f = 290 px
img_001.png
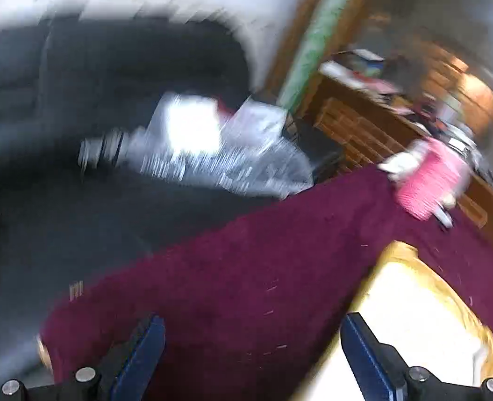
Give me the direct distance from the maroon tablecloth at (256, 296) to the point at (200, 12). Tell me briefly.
137.2 cm
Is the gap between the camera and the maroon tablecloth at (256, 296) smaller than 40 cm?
Yes
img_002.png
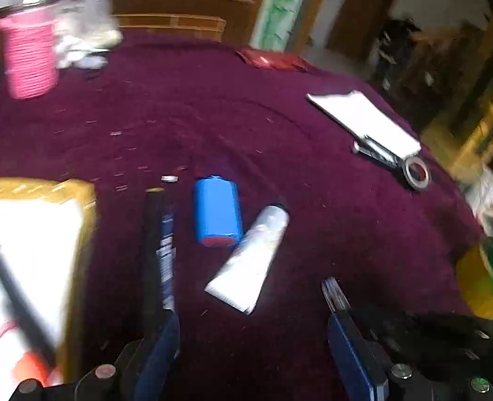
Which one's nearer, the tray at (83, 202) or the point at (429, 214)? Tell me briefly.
It looks like the tray at (83, 202) is nearer.
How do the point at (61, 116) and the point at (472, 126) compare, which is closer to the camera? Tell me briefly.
The point at (61, 116) is closest.
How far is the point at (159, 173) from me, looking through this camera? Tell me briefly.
Roughly 27.8 cm from the viewpoint.
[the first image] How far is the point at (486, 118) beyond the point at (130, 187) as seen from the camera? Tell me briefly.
Close to 26.5 cm.
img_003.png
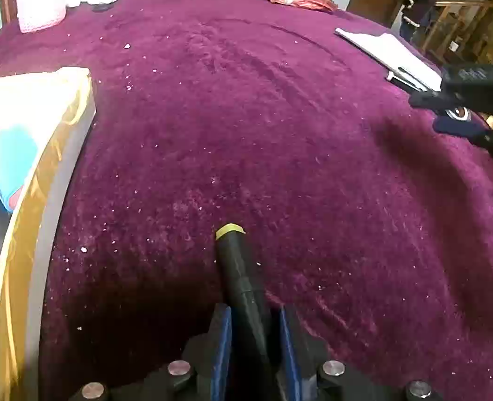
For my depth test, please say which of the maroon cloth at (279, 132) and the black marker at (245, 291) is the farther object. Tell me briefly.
The maroon cloth is the more distant one.
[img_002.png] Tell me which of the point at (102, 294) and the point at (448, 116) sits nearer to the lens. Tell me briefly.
Pretty sure it's the point at (102, 294).
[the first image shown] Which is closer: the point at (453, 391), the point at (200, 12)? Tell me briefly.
The point at (453, 391), it seems.
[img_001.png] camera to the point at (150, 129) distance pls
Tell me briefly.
Looks like 91.3 cm.
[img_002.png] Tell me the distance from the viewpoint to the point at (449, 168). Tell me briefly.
Somewhere near 175.5 cm.
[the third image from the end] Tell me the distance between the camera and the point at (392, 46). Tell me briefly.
About 122.8 cm.
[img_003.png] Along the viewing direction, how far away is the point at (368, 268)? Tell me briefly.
Its depth is about 15.4 cm.
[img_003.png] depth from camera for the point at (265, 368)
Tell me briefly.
Looks like 9.9 cm.
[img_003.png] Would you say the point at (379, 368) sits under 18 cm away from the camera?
Yes
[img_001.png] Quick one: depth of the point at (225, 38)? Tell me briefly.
It's roughly 114.4 cm from the lens.
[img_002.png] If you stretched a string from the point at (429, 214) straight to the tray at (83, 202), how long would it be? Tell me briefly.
Around 41.7 cm.
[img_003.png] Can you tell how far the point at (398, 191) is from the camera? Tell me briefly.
About 20.1 cm.
